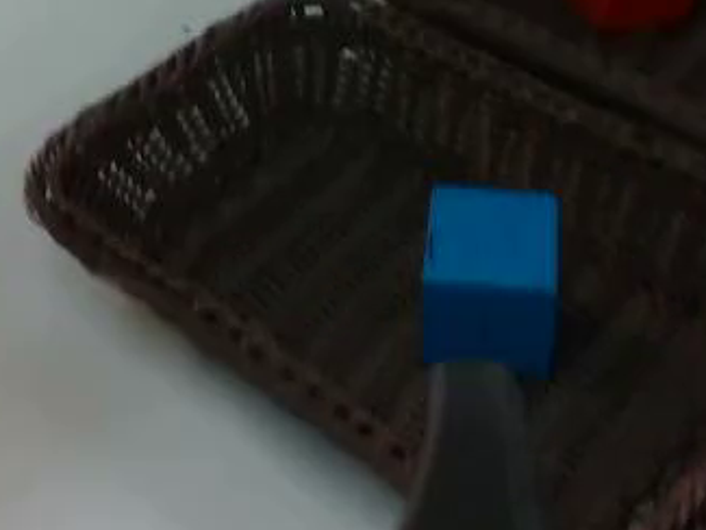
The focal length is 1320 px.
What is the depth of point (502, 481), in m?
0.09
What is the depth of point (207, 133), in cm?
59.1
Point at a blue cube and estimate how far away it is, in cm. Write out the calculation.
Pixel: (489, 268)
Endpoints: (422, 276), (556, 285)
Apparent span = √((556 − 422)² + (285 − 276)²) = 134 px
True span ≈ 4.8 cm
Depth = focal length × true span ÷ apparent span = 1320 × 4.8 ÷ 134 = 47.3 cm
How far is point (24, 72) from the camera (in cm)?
67.6
